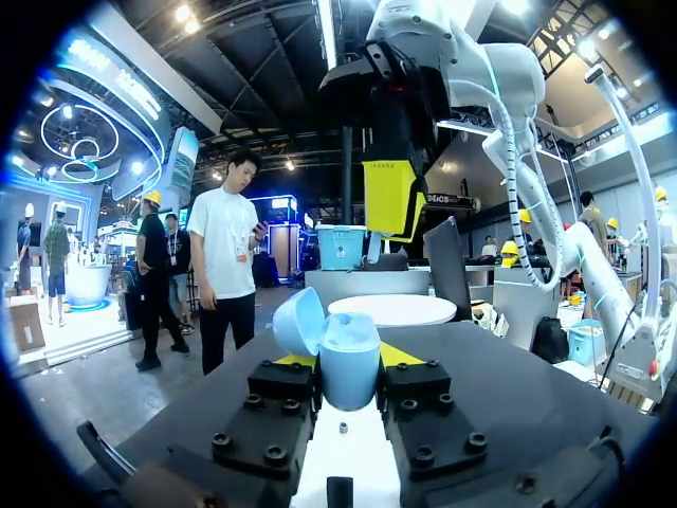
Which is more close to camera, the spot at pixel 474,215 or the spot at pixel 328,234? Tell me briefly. Going with the spot at pixel 328,234.
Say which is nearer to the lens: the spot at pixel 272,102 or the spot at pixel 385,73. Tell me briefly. The spot at pixel 385,73, by the look of it.
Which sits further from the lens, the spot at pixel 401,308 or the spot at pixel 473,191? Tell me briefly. It's the spot at pixel 473,191.
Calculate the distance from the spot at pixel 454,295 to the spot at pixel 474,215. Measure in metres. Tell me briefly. About 4.86 m.
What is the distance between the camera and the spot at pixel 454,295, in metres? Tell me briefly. Approximately 1.05 m.
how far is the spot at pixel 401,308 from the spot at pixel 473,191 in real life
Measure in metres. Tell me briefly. Around 4.90 m, point to point.
